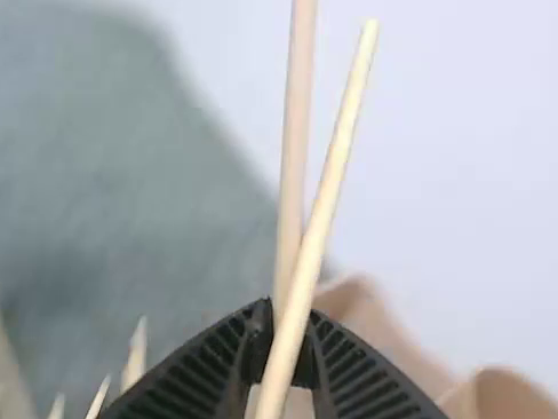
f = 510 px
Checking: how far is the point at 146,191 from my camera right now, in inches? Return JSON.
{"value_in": 19.3}
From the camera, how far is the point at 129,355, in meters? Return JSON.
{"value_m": 0.354}
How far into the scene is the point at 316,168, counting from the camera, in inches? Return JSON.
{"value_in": 21.2}
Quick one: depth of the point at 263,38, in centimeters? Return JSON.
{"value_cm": 56.3}
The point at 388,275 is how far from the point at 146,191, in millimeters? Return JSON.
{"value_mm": 244}
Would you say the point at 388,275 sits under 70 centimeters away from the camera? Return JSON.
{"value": true}
